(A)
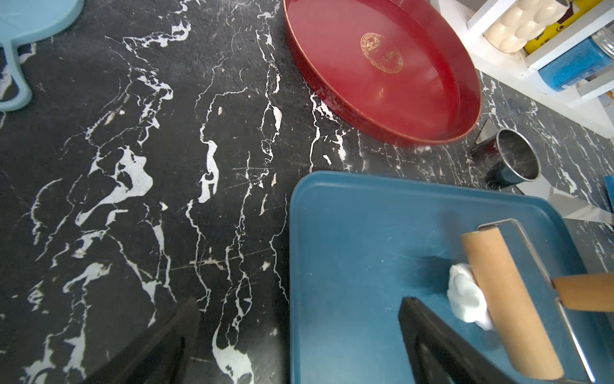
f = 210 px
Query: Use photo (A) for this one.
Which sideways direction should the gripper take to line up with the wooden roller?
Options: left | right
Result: right
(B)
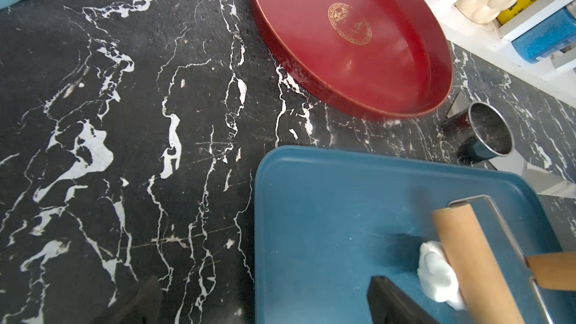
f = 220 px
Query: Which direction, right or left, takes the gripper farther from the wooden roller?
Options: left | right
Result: left
